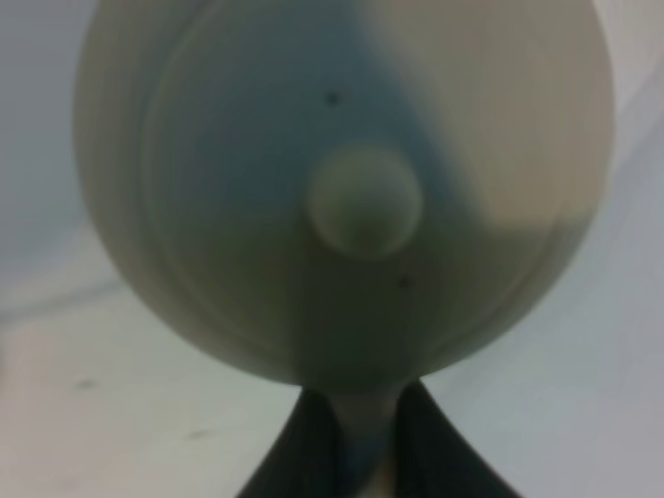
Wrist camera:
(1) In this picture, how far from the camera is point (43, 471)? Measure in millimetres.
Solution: Estimated at 244 mm.
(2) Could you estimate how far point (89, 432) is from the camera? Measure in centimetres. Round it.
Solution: It's roughly 24 cm from the lens.
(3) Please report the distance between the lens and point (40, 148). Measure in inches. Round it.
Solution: Somewhere near 6 in.
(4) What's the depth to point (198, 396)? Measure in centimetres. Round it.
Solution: I'd say 28 cm.
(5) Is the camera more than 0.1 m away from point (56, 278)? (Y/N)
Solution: Y.
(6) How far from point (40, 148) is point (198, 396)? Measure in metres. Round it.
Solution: Approximately 0.16 m.
